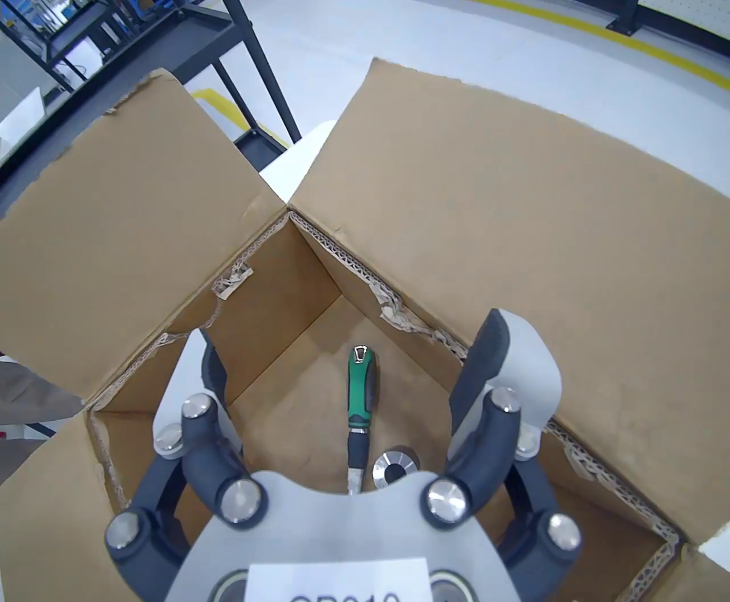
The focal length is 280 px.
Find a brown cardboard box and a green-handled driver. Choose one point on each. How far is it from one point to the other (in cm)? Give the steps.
Brown cardboard box: pixel (510, 206), depth ≈ 13.1 cm
Green-handled driver: pixel (361, 364), depth ≈ 28.1 cm
Difference across the image ≈ 13.1 cm
Depth difference = 28.1 - 13.1 = 15.0 cm
Distance = sqrt(difference across the image^2 + depth difference^2) = sqrt(13.1^2 + 15.0^2) = 19.9 cm
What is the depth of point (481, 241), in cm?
13.7
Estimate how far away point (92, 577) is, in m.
0.154
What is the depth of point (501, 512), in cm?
23.5
